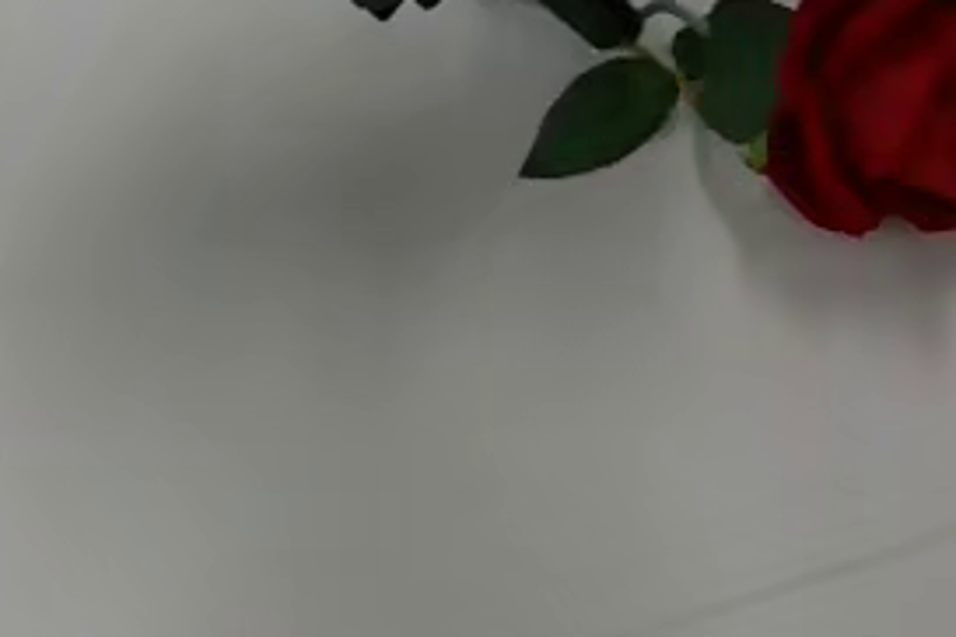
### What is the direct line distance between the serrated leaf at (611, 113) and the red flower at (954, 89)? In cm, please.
13.5 centimetres.

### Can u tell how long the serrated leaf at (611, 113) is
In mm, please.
58 millimetres.

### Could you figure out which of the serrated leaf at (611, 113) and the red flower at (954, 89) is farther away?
The serrated leaf.

